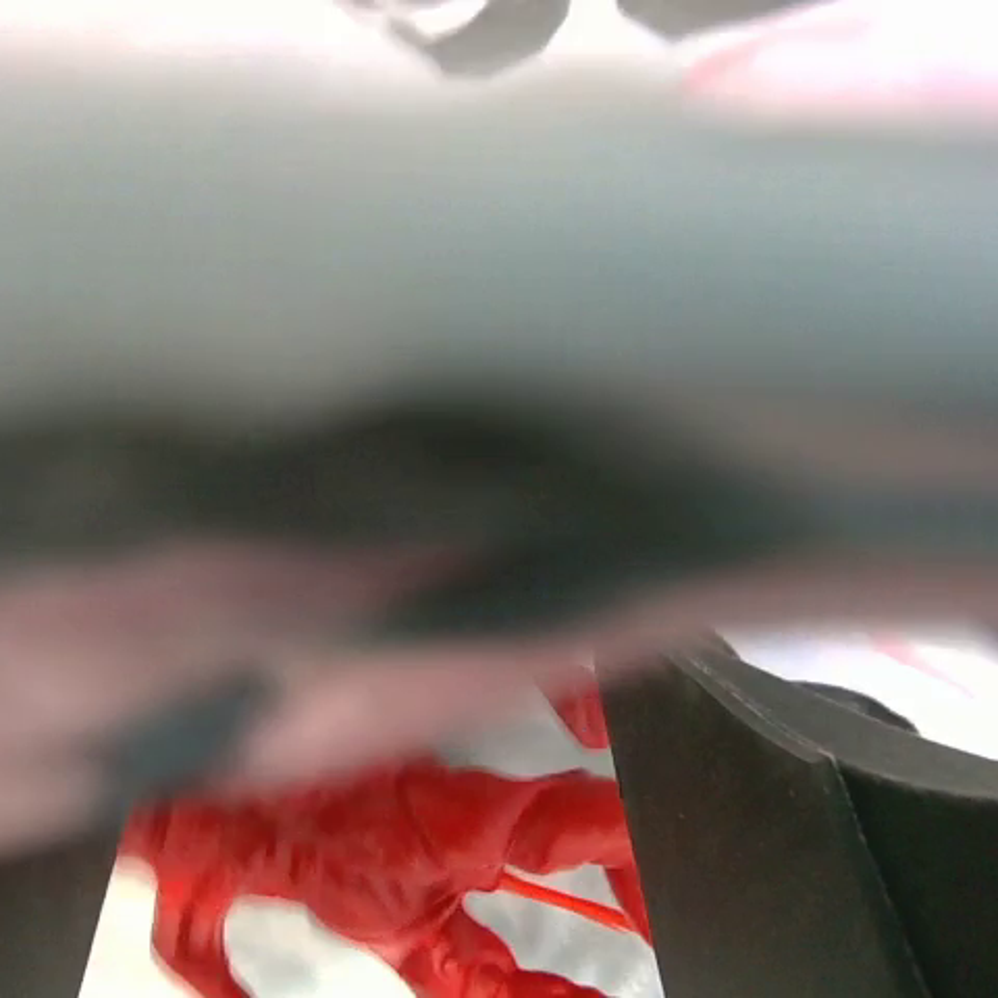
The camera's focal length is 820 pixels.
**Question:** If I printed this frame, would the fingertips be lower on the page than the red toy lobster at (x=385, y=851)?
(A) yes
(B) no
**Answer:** (B)

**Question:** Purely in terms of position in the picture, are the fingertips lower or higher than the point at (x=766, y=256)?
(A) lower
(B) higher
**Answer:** (A)

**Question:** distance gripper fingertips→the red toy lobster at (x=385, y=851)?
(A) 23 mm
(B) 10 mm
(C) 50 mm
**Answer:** (C)

